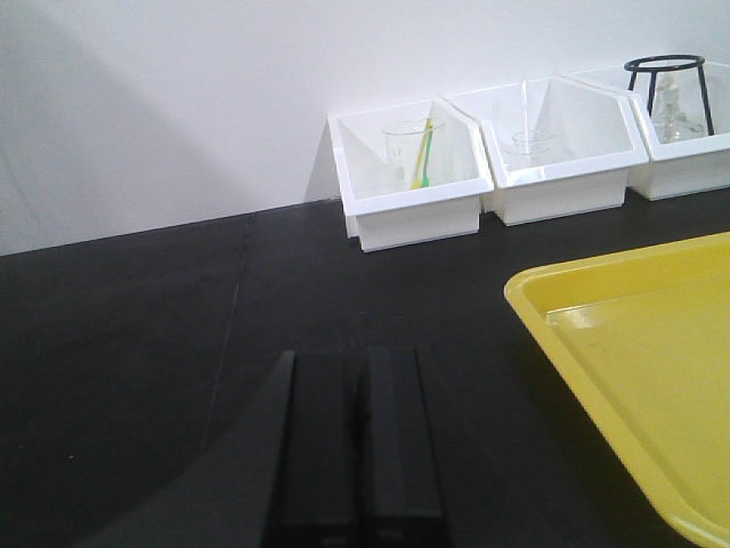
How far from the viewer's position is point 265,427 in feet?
0.282

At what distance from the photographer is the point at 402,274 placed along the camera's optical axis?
0.549 metres

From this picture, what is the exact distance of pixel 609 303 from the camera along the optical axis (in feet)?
1.466

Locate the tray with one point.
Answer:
[640,344]

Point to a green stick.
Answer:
[424, 178]

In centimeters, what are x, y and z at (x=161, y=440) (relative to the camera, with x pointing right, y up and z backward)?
(-12.9, -12.7, -38.6)

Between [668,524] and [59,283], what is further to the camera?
[59,283]

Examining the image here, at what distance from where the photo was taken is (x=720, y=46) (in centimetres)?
76.3

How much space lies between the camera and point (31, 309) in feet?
2.016

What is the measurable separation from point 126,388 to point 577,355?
0.342 meters

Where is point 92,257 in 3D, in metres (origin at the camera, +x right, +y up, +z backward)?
(-0.331, -0.005, -0.728)

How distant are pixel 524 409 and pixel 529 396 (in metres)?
0.013

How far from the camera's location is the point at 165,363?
47.1 cm

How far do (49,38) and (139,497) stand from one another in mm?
584

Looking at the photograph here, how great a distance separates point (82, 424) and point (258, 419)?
38.7 centimetres

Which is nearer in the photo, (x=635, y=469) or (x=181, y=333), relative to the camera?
(x=635, y=469)

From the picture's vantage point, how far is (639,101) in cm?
59.1

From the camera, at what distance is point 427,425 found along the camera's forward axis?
89 mm
